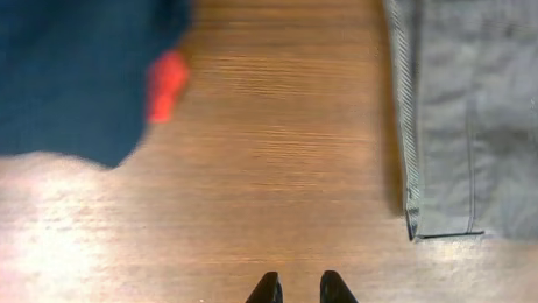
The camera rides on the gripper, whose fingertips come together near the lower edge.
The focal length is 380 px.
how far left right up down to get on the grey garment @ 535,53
12.9 cm right, then 3.2 cm up
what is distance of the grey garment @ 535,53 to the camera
21.0 cm
